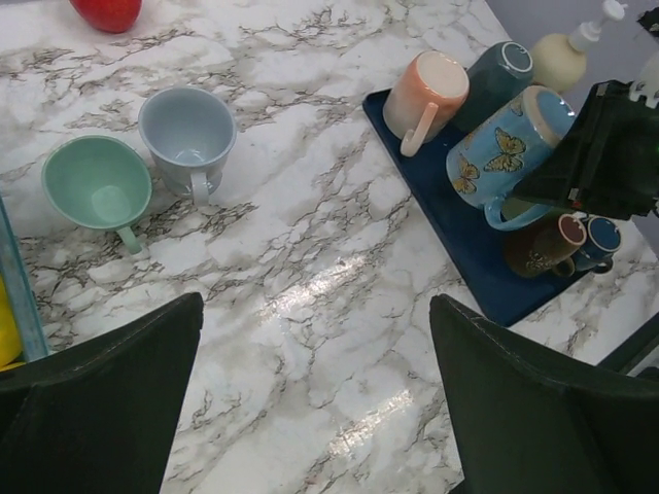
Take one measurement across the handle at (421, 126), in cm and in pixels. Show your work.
True span ≈ 7.1 cm
Edge pixels: (404, 154), (435, 104)
Apparent span = sqrt((435 - 404)^2 + (154 - 104)^2) = 59 px
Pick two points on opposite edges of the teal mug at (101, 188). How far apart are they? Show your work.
True span ≈ 8.6 cm
Edge pixels: (82, 225), (126, 145)
Apparent span = sqrt((126 - 82)^2 + (225 - 145)^2) = 91 px
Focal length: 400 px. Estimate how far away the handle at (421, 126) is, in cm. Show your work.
Depth = focal length * true span / apparent span = 400 * 7.1 / 59 = 48.1 cm
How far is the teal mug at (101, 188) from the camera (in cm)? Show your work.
Depth = focal length * true span / apparent span = 400 * 8.6 / 91 = 37.8 cm
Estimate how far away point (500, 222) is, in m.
0.439
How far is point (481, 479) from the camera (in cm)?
10.0
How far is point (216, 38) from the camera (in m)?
0.522
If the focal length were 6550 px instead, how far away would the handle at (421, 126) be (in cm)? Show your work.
Depth = focal length * true span / apparent span = 6550 * 7.1 / 59 = 788.2 cm
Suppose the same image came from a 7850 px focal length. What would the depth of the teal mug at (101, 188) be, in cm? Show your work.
Depth = focal length * true span / apparent span = 7850 * 8.6 / 91 = 741.9 cm
